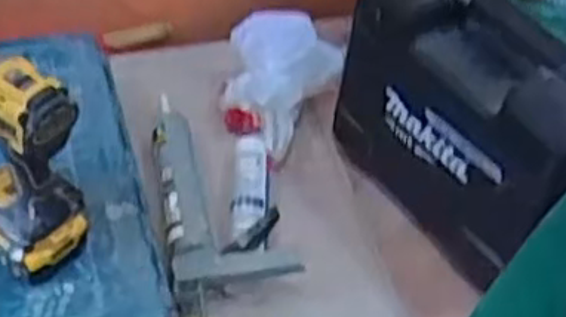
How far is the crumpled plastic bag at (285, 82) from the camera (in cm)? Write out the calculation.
Endpoints: (297, 10), (227, 112)
True size ≈ 16.4 cm
Apparent size = √((297 − 227)² + (112 − 10)²) = 124 px
Focal length ≈ 920 px
Depth = focal length × true size / apparent size = 920 × 16.4 / 124 = 121.7 cm
